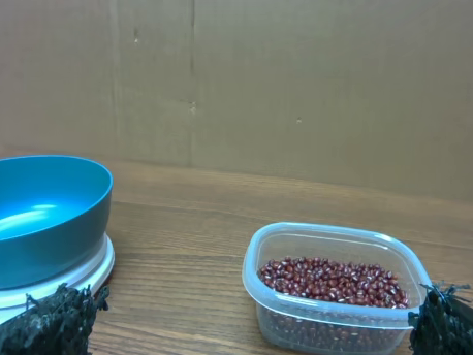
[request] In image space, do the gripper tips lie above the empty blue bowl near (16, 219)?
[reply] No
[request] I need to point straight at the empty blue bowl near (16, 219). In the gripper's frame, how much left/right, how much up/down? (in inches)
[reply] Left by 10.7 inches; down by 4.6 inches
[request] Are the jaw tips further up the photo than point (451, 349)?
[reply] Yes
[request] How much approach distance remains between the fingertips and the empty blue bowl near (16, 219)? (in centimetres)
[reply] 24.4 centimetres
